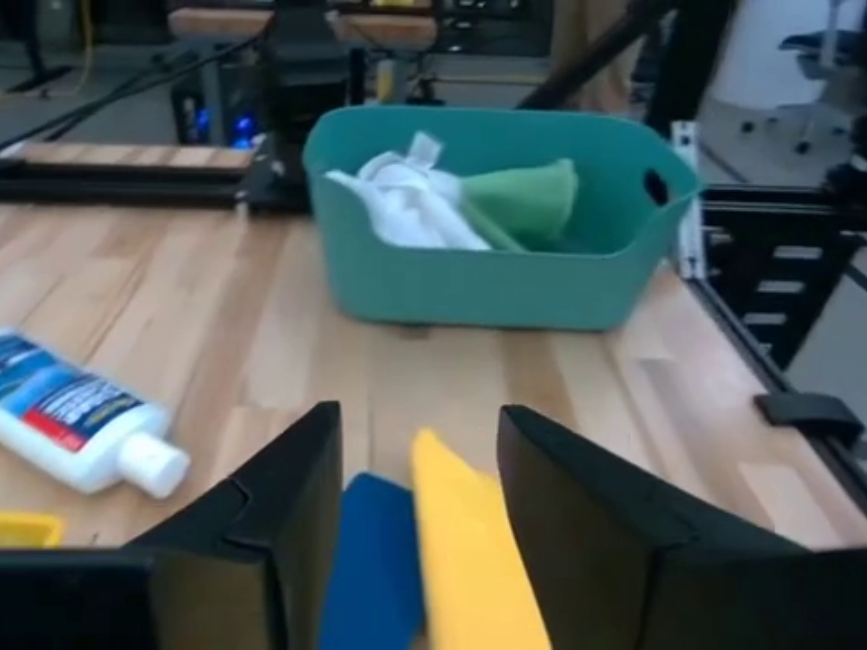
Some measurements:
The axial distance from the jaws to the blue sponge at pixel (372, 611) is 10.2cm.
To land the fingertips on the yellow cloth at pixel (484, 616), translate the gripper 3.6cm right, 13.8cm down and 9.0cm forward.
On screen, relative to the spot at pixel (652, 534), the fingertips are higher.
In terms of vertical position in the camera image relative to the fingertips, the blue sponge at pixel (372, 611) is further down.
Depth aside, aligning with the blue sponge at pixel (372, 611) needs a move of 1.1cm left and 14.8cm down.
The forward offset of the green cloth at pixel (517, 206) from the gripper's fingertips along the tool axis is 39.1cm.
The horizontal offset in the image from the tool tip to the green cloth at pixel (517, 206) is 10.6cm right.
